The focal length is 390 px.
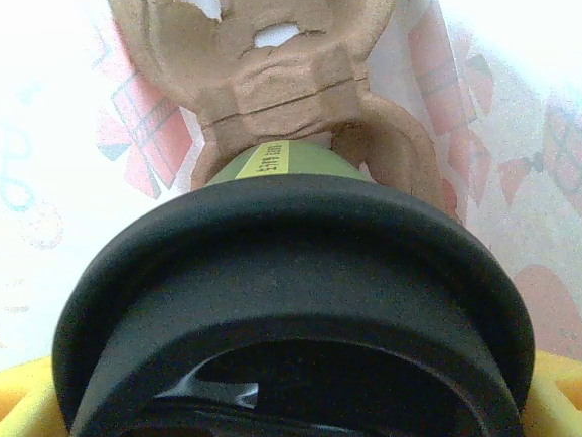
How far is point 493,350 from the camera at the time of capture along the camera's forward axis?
0.231 feet

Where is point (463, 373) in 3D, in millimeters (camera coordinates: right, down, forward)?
(23, 21, 53)

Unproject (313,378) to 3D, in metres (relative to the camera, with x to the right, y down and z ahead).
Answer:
(0.004, 0.025, 0.063)

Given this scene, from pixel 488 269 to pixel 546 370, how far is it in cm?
2.5

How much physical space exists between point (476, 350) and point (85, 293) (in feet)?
0.194

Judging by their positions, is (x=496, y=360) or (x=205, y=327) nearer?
(x=205, y=327)

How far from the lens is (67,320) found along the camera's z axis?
63 mm

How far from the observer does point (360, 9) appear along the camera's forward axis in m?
0.137

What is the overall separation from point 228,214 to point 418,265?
0.102ft

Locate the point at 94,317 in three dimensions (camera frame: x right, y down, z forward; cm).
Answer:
(-3.3, 1.6, 6.5)

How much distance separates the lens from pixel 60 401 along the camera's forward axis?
0.066m

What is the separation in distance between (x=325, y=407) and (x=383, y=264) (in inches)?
0.99

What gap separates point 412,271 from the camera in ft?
0.199

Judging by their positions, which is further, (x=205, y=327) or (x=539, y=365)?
(x=539, y=365)

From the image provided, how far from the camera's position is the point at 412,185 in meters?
0.157

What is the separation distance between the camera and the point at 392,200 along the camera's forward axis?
0.059m

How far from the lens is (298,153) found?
119 millimetres

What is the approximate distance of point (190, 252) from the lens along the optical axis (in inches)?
2.41

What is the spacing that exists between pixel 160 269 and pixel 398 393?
0.043 meters

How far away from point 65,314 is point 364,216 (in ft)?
0.165
